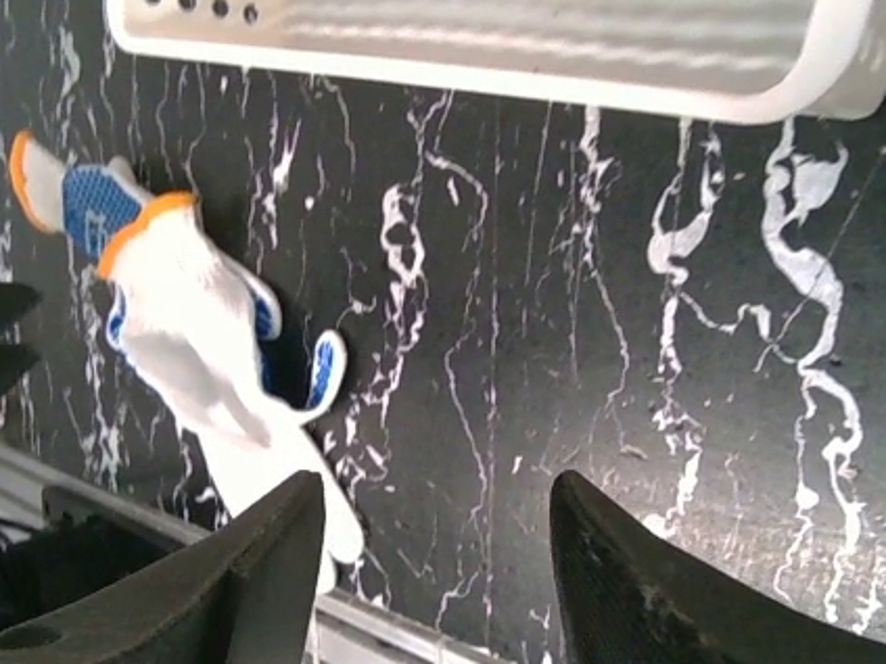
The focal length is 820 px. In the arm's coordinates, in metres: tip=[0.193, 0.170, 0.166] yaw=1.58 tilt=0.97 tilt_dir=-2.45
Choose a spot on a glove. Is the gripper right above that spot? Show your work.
Glove: pixel (191, 312)
Where the gripper would land: (768, 382)
Offset right in the picture ≈ -0.300 m
Offset up in the picture ≈ 0.005 m
Picture right, in the arm's axes = (cos(yaw), sin(yaw)) = (cos(1.58), sin(1.58)) = (-0.009, 1.000)
Picture up, in the arm's axes = (-sin(yaw), cos(yaw)) = (-1.000, -0.009)
Move = offset right × picture right + offset up × picture up = -0.300 × (-0.009, 1.000) + 0.005 × (-1.000, -0.009) = (-0.002, -0.300) m
Goal = tip + move = (0.193, 0.170) + (-0.002, -0.300) = (0.191, -0.130) m
Distance to move = √((-0.002)² + (-0.300)²) = 0.300 m
Lined up (within 0.02 m)? 0.300 ≥ 0.02, so no
